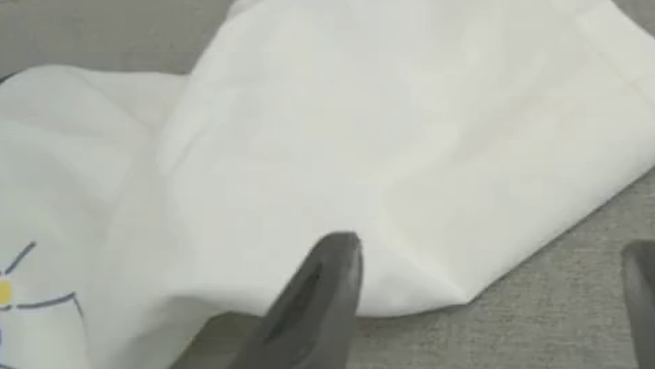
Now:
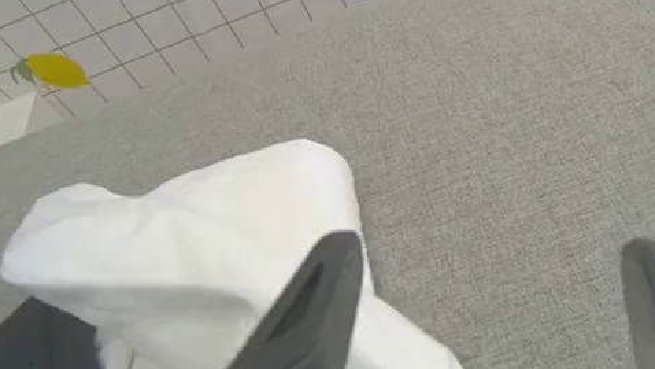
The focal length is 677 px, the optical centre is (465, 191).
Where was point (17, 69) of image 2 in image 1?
out of view
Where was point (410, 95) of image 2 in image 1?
out of view
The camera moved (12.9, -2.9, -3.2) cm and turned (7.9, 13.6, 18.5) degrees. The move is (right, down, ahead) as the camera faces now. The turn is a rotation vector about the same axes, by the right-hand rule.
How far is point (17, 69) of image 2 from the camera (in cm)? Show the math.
Match in image 1: out of view, so can't triangulate
Depth: about 82.8 cm
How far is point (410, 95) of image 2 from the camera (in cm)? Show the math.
Match in image 1: out of view, so can't triangulate
Depth: about 30.6 cm
